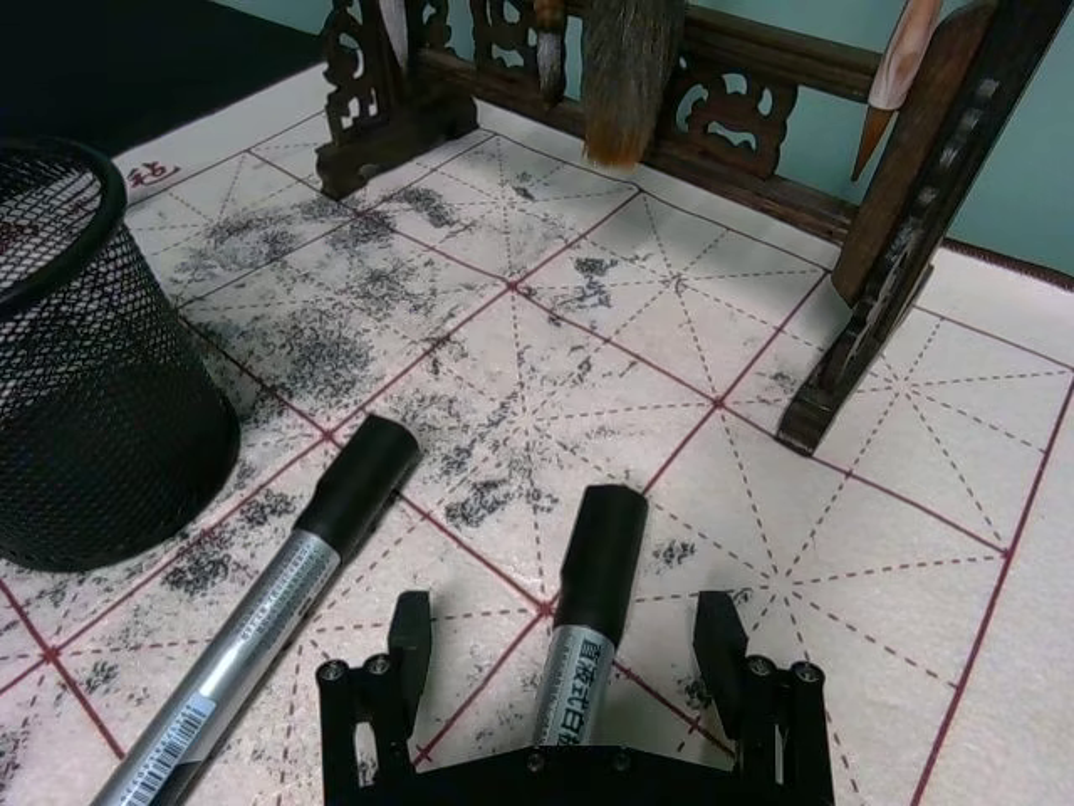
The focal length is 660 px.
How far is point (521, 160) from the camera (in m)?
0.351
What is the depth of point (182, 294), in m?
0.282
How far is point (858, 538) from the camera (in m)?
0.202
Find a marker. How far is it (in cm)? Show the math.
Position in the image: (333, 528)
Opposite edges: (237, 608), (285, 642)
Size in pixels = √((285 - 237)² + (642 - 608)²) = 59 px
Physical size ≈ 1.6 cm
Distance from the camera = focal length × physical size / size in pixels = 660 × 1.6 / 59 = 17.9 cm
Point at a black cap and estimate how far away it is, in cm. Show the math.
Position in the image: (609, 524)
Opposite edges: (566, 555), (635, 569)
Size in pixels = √((635 - 566)² + (569 - 555)²) = 70 px
Physical size ≈ 2.0 cm
Distance from the camera = focal length × physical size / size in pixels = 660 × 2.0 / 70 = 18.9 cm
